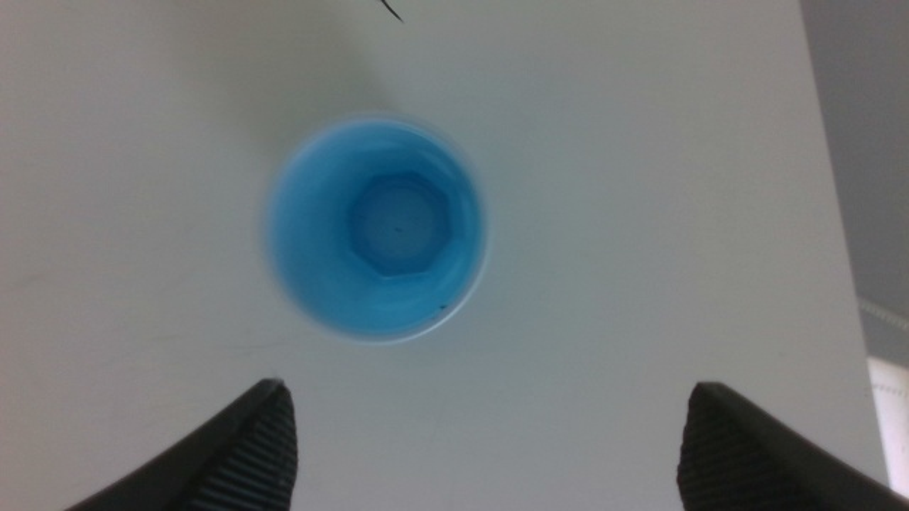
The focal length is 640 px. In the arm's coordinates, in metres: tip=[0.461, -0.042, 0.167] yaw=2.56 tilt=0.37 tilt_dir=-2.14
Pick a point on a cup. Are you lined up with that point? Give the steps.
Cup: pixel (377, 229)
Going straight down, the gripper lands at: (470, 339)
Offset right in the image ≈ -0.040 m
Offset up in the image ≈ 0.048 m
Image right, in the arm's axes = (cos(yaw), sin(yaw)) = (cos(2.56), sin(2.56)) = (-0.836, 0.549)
Image up, in the arm's axes = (-sin(yaw), cos(yaw)) = (-0.549, -0.836)
Move = offset right * image right + offset up * image up = -0.040 * (-0.836, 0.549) + 0.048 * (-0.549, -0.836) = (0.007, -0.062) m
New position = tip + move = (0.461, -0.042) + (0.007, -0.062) = (0.468, -0.104) m
Length of the move = sqrt(0.007^2 + (-0.062)^2) = 0.062 m
Lined up (within 0.02 m)? 0.062 >= 0.02, so no
